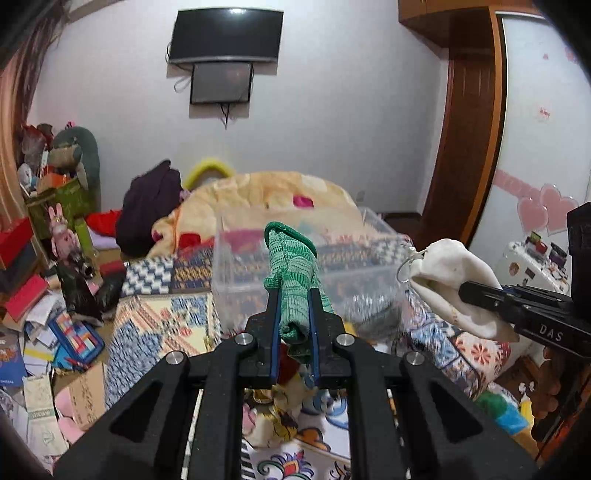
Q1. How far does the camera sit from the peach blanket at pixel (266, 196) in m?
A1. ~0.85 meters

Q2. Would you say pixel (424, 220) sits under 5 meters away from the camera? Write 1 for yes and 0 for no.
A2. 1

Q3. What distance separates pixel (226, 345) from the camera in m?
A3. ~0.07 meters

